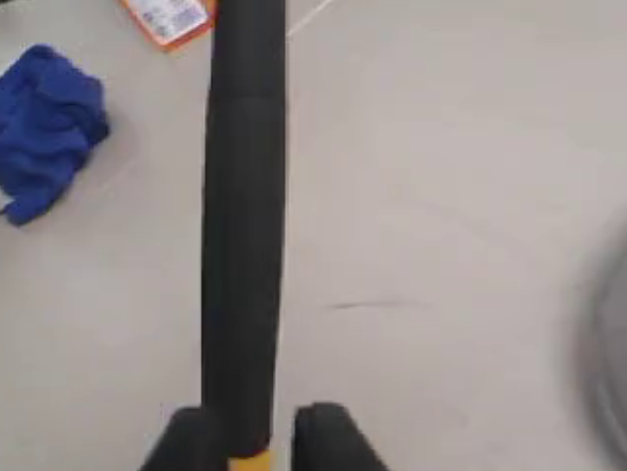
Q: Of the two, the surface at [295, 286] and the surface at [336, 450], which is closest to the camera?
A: Looks like the surface at [336, 450].
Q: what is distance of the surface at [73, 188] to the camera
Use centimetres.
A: The surface at [73, 188] sits about 83.2 centimetres away.
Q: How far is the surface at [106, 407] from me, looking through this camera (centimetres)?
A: Its depth is about 53.7 centimetres.
